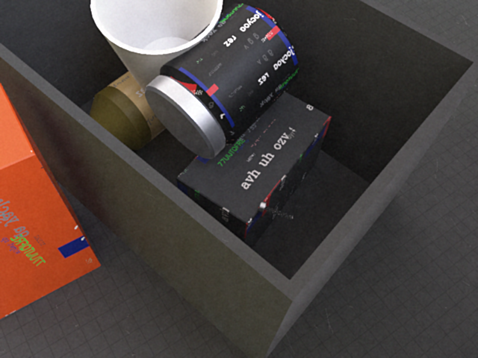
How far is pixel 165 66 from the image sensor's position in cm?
31.1

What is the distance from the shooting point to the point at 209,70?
0.30m

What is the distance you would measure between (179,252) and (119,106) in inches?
6.50

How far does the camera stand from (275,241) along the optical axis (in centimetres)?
39.3

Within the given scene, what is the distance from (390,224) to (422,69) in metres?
0.15

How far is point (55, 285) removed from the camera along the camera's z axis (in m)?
0.36

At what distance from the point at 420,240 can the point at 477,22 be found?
1.062 ft

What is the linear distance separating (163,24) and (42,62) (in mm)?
109

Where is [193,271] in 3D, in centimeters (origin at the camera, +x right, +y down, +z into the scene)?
(-2.9, 5.8, 28.6)

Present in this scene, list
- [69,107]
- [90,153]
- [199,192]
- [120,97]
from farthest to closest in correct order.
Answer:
[120,97] > [199,192] > [90,153] > [69,107]

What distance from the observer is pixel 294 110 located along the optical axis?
37.6 centimetres

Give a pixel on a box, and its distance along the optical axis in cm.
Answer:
(258,168), 34.5 cm

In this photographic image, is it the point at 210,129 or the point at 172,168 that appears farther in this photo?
the point at 172,168

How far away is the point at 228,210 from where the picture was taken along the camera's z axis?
12.78 inches

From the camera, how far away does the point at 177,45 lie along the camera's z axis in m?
0.40

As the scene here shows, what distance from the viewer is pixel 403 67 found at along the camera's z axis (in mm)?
318

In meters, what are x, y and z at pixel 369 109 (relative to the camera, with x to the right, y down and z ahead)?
(0.105, -0.056, 0.367)

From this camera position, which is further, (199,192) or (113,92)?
(113,92)
